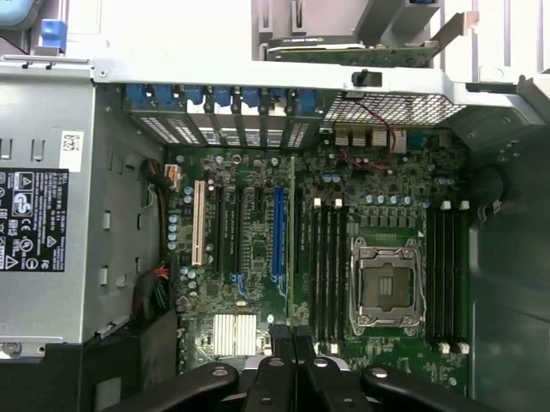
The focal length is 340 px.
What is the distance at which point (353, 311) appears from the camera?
1.159 ft

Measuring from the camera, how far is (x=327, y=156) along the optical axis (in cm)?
36.3

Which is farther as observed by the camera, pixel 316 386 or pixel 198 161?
pixel 198 161

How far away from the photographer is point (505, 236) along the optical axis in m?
0.31

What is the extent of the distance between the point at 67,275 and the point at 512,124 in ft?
1.08

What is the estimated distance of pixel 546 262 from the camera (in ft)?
0.86

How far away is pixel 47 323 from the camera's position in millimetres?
205

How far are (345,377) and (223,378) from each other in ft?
0.11

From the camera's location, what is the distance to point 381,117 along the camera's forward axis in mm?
310

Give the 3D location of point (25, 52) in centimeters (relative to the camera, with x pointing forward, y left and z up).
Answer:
(37.2, 27.7, 17.5)

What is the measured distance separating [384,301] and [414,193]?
120mm

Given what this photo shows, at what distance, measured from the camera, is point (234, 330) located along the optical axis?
0.34 meters

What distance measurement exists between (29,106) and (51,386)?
0.567 ft

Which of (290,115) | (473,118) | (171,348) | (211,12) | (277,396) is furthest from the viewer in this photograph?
(211,12)

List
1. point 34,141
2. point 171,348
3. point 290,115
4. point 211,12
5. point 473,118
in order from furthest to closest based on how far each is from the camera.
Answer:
1. point 211,12
2. point 171,348
3. point 473,118
4. point 290,115
5. point 34,141

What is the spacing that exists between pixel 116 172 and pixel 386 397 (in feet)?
0.76

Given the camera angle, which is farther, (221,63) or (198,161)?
(198,161)

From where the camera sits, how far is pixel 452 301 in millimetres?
358

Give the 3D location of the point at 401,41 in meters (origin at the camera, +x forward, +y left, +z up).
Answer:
(0.386, -0.147, 0.194)

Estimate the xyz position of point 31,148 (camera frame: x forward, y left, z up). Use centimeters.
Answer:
(21.0, 15.2, 3.8)

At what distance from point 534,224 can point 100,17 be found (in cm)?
48.6

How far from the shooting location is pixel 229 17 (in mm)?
387

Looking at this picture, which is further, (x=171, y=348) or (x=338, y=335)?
(x=338, y=335)
